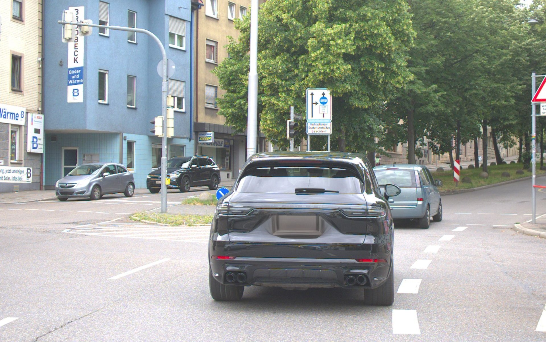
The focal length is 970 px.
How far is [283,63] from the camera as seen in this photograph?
34.9 meters

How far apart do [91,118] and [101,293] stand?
35.3 m

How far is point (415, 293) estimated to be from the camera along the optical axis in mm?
11919

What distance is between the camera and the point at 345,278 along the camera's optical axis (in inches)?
370

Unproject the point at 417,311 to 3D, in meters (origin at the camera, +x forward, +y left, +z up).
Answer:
(10.46, -1.57, -1.53)

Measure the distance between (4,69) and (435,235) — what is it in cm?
2572

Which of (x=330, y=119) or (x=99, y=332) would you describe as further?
(x=330, y=119)

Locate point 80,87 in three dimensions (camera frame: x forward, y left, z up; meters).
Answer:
(46.05, 9.03, 3.78)

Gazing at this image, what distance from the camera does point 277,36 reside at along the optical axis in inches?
1401

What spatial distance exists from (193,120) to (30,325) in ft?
142

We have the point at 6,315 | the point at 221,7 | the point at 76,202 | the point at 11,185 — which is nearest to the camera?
the point at 6,315

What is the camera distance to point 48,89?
46.0 m

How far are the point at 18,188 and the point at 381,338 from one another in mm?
36601

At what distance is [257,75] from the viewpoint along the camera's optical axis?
3667 centimetres

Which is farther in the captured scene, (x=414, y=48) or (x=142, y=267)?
(x=414, y=48)

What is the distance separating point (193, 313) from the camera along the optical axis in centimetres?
996

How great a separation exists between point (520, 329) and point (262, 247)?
2.55 meters

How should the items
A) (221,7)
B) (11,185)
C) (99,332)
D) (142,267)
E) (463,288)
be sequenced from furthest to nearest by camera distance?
(221,7) > (11,185) > (142,267) > (463,288) > (99,332)

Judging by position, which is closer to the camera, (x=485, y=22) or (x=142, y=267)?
(x=142, y=267)

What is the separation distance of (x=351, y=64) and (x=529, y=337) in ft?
100

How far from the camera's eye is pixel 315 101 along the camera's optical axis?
3369 centimetres

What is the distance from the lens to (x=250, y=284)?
32.4 ft

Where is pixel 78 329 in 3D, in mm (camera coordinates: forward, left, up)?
(8869, 1758, -1457)
